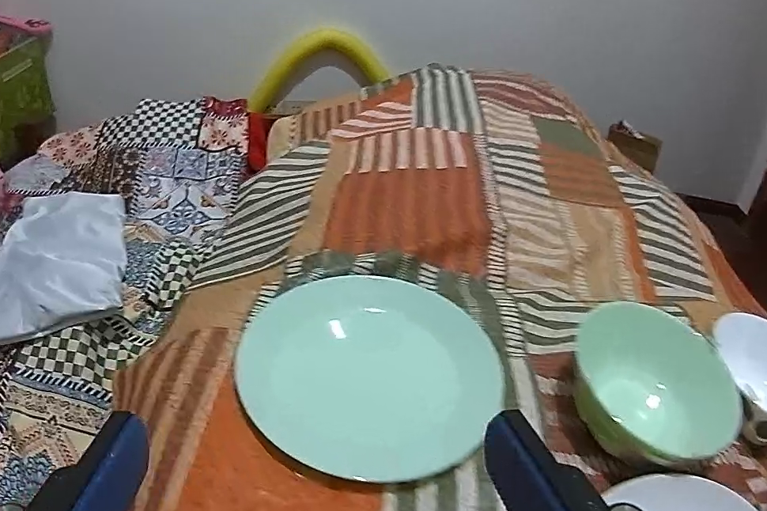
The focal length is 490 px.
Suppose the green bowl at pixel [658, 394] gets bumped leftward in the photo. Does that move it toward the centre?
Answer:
yes
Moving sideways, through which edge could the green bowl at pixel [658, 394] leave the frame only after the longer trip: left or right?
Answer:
left
